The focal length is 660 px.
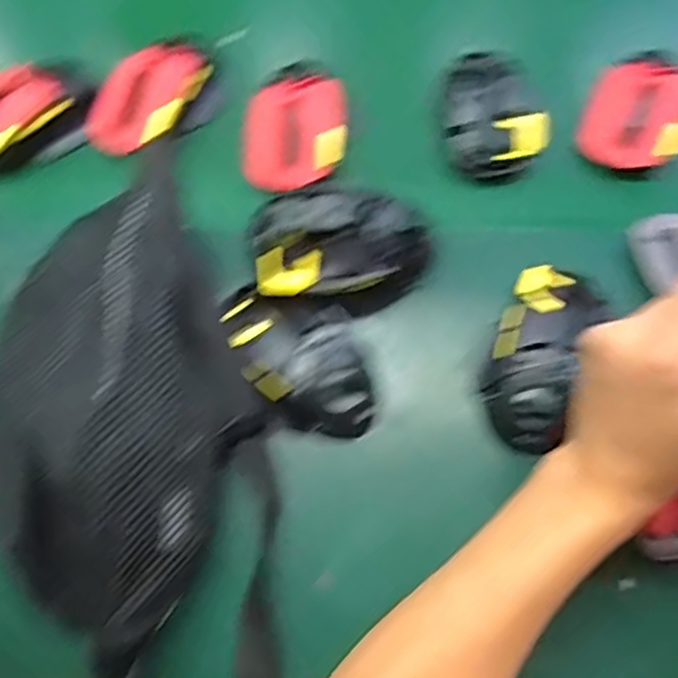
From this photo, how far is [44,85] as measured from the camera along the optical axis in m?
0.482

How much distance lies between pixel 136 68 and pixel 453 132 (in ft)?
0.784

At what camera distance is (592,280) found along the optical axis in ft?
1.397

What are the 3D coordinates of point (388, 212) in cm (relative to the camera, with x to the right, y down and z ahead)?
(3.1, -7.8, 40.9)

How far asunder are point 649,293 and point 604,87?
167 mm

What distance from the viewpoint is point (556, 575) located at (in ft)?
1.017

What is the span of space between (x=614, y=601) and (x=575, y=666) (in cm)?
4.2

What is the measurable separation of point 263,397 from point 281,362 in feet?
0.078

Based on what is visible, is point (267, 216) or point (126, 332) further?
point (267, 216)

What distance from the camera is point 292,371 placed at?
0.396m

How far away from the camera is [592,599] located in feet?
1.220

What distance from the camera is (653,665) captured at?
1.192ft

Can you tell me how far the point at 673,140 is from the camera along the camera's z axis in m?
0.457

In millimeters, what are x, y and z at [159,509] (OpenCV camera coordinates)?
(-98, 92, 357)

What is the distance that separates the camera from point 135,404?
36.4 centimetres

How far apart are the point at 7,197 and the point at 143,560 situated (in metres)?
0.286

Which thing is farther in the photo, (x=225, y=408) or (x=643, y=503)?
(x=225, y=408)

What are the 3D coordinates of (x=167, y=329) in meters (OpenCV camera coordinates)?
(-0.098, -0.006, 0.381)

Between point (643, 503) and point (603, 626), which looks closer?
point (643, 503)

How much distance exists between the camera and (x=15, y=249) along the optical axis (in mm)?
451

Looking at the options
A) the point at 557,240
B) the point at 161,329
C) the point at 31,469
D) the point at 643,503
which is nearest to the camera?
the point at 643,503

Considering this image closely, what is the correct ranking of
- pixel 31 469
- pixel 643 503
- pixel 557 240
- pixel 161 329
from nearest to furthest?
pixel 643 503 → pixel 31 469 → pixel 161 329 → pixel 557 240

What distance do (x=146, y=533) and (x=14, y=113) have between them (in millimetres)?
321
